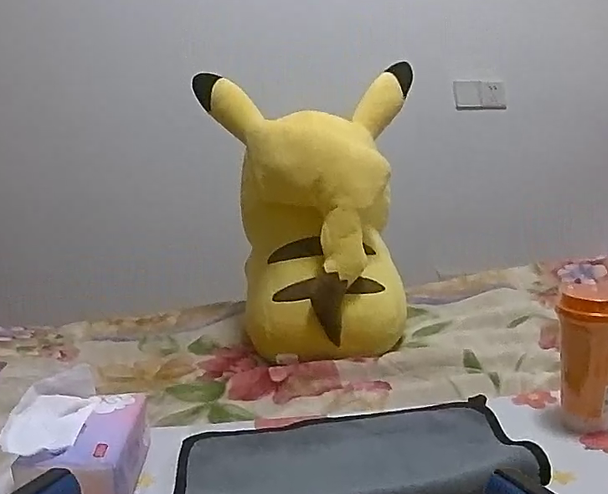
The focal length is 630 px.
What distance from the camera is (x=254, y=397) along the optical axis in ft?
2.417

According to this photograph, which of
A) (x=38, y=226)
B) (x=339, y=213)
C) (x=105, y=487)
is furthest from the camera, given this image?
(x=38, y=226)

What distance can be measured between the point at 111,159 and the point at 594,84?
1.536 meters

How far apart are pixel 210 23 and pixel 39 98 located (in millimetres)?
547

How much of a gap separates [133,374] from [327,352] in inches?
11.09

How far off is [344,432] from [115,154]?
54.92 inches

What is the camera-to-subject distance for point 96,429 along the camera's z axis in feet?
1.594

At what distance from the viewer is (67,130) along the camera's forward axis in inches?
67.99

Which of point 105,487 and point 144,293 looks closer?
point 105,487

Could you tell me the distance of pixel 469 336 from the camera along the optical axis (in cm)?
89.5

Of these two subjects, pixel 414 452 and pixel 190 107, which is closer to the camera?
pixel 414 452

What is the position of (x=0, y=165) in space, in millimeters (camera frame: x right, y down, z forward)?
(-908, -269, 1717)

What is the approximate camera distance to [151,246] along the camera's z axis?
180.3 centimetres

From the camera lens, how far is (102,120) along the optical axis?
68.33 inches

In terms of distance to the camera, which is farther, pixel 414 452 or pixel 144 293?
pixel 144 293

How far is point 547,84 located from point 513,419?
61.06 inches

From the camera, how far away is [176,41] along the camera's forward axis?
5.666ft

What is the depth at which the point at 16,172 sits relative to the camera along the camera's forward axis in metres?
1.727

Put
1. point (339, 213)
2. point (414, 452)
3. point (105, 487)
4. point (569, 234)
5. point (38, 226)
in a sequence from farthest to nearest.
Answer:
point (569, 234)
point (38, 226)
point (339, 213)
point (414, 452)
point (105, 487)

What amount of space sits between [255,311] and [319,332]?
4.10 inches

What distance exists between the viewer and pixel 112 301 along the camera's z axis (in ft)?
5.951

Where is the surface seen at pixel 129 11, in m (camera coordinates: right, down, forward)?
(-0.502, -0.705, 1.696)

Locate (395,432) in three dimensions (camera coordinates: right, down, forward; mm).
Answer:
(87, 172, 561)
